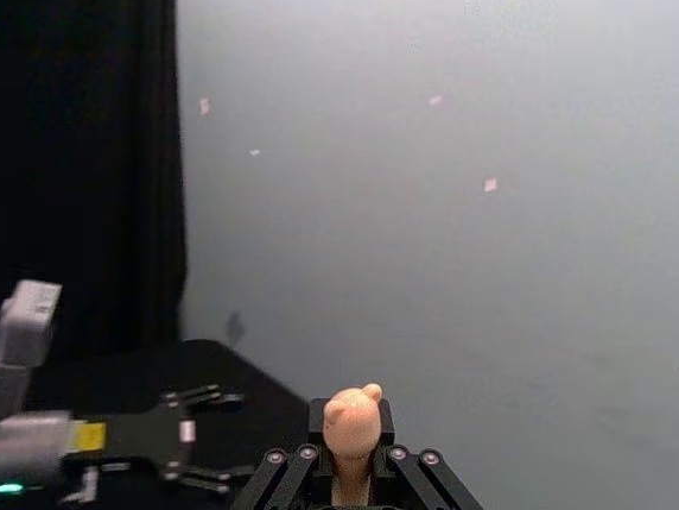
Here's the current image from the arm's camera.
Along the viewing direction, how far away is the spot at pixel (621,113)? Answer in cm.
38.9

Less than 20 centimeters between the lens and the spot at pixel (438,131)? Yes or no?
no

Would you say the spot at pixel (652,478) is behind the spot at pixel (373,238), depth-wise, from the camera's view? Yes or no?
no

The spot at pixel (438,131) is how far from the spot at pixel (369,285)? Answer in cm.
21.3

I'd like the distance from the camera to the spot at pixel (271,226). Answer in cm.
76.8

